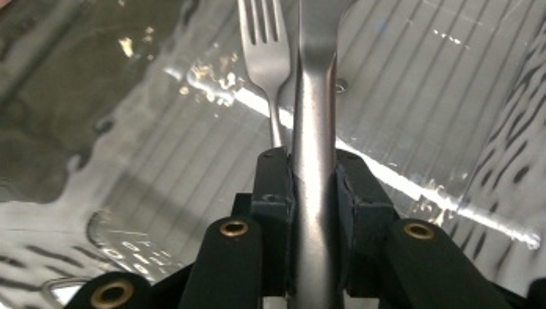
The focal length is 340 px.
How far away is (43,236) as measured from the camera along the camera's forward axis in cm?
16.7

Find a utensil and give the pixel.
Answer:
(314, 118)

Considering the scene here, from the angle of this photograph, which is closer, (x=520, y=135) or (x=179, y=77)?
(x=520, y=135)

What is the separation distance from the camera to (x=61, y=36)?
0.196 meters

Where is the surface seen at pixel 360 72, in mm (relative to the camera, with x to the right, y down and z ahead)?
(44, -42, 173)

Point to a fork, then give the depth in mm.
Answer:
[261, 32], 177 mm

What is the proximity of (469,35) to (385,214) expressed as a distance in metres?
0.144

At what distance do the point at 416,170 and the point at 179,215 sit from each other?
113mm

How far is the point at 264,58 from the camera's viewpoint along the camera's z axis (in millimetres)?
174

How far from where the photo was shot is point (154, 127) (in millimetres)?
177

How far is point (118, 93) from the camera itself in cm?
18.1

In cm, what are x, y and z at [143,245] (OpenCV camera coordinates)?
(-6.2, 4.4, 16.3)

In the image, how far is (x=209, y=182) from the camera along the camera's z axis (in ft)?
0.548

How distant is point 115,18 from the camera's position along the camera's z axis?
19.6 centimetres

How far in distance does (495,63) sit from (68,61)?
225 mm

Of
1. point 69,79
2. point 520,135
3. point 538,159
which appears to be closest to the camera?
point 538,159

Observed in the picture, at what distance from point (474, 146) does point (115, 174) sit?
17.3 cm

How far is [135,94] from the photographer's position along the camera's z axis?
182 mm

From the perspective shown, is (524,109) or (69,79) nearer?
(524,109)
